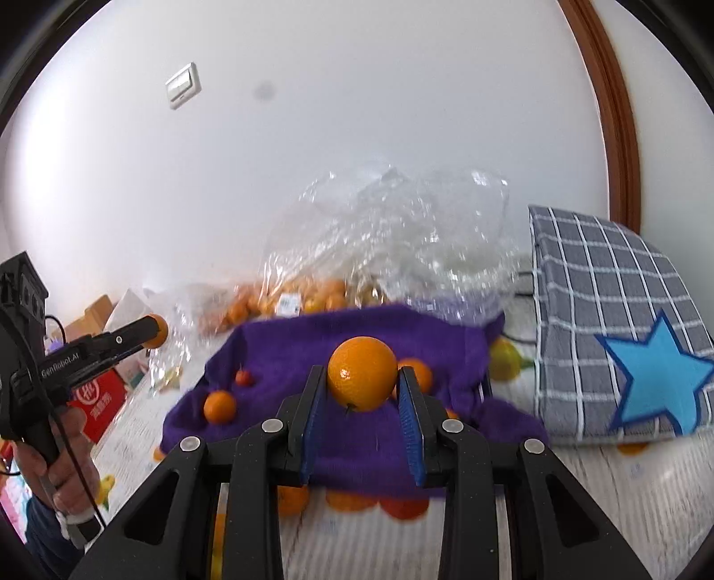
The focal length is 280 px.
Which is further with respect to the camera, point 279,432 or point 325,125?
point 325,125

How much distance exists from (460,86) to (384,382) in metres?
0.467

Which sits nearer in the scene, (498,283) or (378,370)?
(378,370)

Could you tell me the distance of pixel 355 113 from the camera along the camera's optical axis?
14.82 inches

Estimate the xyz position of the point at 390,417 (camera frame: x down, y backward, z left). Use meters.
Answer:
(0.102, -0.232, -0.025)

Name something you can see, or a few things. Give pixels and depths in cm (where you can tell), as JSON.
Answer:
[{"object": "purple towel", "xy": [289, 351], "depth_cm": 36.1}, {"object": "red box", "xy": [101, 401]}, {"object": "tiny red fruit", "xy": [244, 377], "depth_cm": 31.3}, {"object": "blue star", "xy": [624, 356]}]

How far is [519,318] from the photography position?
0.294m

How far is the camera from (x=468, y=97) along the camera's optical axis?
0.332m

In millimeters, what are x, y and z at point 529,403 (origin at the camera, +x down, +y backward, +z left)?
(89, -203, -150)

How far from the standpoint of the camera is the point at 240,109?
381 millimetres

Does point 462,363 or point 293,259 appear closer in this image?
point 462,363

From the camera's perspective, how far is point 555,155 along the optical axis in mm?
347

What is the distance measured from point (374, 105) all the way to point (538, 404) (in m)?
0.465

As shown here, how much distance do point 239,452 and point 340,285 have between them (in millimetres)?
379

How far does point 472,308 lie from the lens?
0.904 ft

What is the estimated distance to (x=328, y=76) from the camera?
343 mm

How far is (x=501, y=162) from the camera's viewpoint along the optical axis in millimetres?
380

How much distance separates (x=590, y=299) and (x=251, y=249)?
0.581 metres
